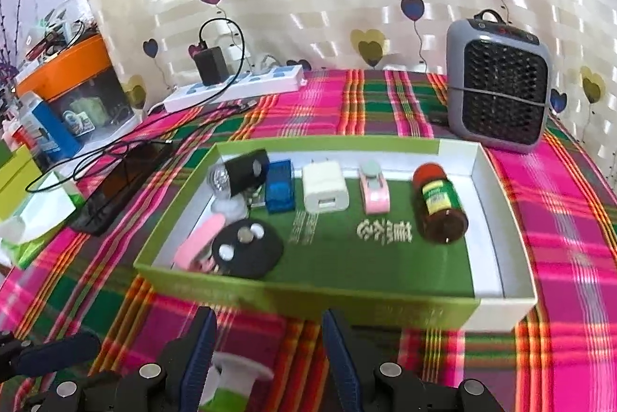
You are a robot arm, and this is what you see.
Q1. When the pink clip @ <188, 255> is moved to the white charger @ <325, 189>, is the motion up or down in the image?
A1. up

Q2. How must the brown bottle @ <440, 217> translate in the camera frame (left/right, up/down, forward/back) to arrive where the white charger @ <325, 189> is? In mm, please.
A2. left by 64 millimetres, up by 22 millimetres, forward by 49 millimetres

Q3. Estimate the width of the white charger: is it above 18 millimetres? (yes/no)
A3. yes

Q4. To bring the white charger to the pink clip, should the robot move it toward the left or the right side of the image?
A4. left

